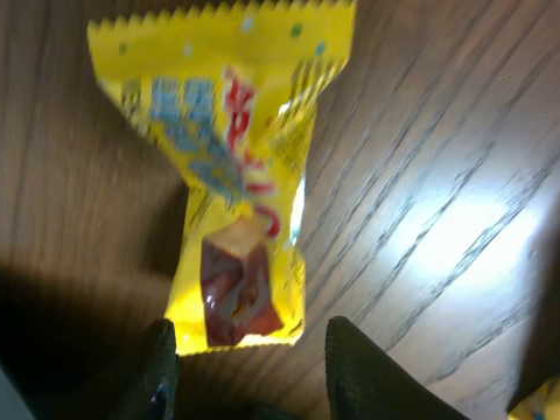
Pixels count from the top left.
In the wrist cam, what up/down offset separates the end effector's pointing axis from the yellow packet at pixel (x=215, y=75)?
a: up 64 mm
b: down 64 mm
a: up 64 mm
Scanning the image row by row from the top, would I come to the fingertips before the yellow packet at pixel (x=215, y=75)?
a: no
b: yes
a: no
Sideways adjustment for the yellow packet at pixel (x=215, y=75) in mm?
left 6 mm
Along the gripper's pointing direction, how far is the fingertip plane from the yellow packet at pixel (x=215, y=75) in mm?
11 mm
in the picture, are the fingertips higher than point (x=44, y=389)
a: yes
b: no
a: yes
